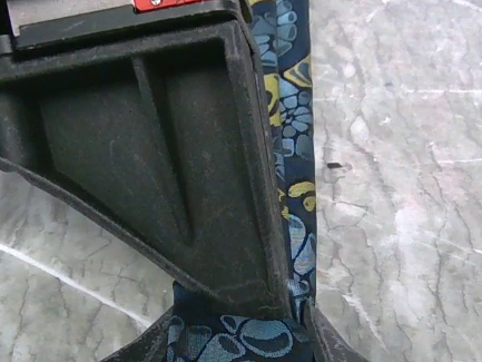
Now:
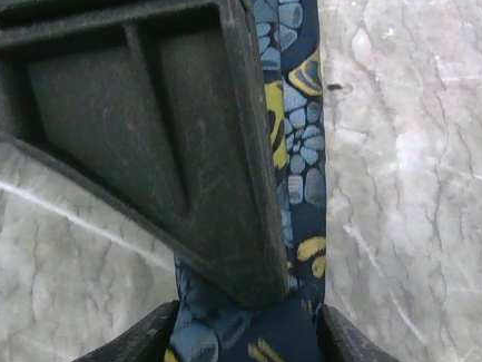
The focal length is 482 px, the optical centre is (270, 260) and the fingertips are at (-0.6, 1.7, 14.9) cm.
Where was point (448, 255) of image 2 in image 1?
[452, 327]
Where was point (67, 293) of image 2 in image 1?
[49, 355]
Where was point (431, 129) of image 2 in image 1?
[429, 206]
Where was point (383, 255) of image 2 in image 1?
[385, 326]
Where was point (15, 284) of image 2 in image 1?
out of view
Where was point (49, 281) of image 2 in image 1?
[32, 342]
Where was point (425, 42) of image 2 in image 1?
[420, 130]
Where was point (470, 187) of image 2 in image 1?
[471, 261]
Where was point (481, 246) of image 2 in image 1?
out of view
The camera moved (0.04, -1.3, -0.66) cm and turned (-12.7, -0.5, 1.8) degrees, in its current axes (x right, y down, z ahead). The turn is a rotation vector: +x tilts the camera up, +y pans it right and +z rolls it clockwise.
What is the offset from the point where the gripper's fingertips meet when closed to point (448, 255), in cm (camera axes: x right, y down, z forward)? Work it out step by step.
Same point in image 1: (452, 327)
Lens distortion: small
With the camera's turn undone = (452, 327) rotated by (12.7, 0.5, -1.8) degrees = (456, 214)
Disparity in y = 214 - 255 = -41 px
Pixels from centre = 214 - 260 = -46 px
Depth = (focal length * move down - pixels from centre * move ahead) / disparity = (482 * (-1.3) - (-46) * (-0.66)) / (-41) = (-626.6 - 30.36) / (-41) = -656.96 / (-41) = 16.0 cm
Right of the camera = (x - centre x) * depth / focal length = (448 - 270) * 16.0 / 482 = 5.9 cm
Down from the camera = (y - centre y) * depth / focal length = (255 - 260) * 16.0 / 482 = -0.2 cm
From the fingertips = (right, down, depth) - fingertips = (5.9, -0.2, 16.0) - (-0.6, 1.7, 14.9) = (6.5, -1.9, 1.1) cm
Is that point where the fingertips would close? no
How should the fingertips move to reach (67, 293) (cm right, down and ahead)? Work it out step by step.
Same point in image 1: (49, 355)
Lens distortion: small
With the camera's turn undone = (49, 355) rotated by (12.7, 0.5, -1.8) degrees = (60, 253)
Disparity in y = 253 - 293 = -40 px
Pixels from centre = 253 - 260 = -7 px
Depth = (focal length * move down - pixels from centre * move ahead) / disparity = (482 * (-1.3) - (-7) * (-0.66)) / (-40) = (-626.6 - 4.62) / (-40) = -631.22 / (-40) = 15.8 cm
Right of the camera = (x - centre x) * depth / focal length = (67 - 270) * 15.8 / 482 = -6.7 cm
Down from the camera = (y - centre y) * depth / focal length = (293 - 260) * 15.8 / 482 = 1.1 cm
From the fingertips = (right, down, depth) - fingertips = (-6.7, 1.1, 15.8) - (-0.6, 1.7, 14.9) = (-6.1, -0.6, 0.9) cm
Is that point where the fingertips would close? no
